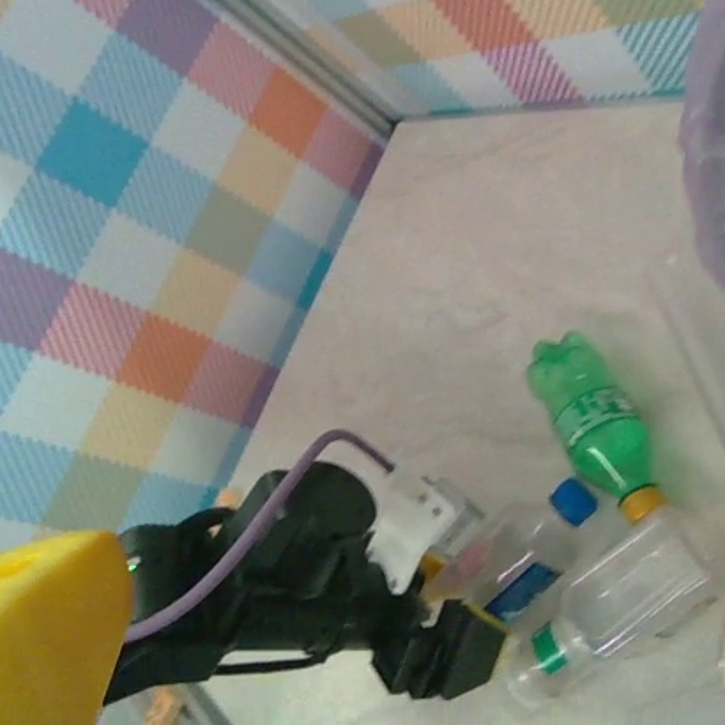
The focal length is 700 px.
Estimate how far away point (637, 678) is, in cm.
45.8
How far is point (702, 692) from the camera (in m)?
0.43
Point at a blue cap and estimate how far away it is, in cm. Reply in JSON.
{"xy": [572, 499], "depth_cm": 49.7}
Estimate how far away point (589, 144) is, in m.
0.69
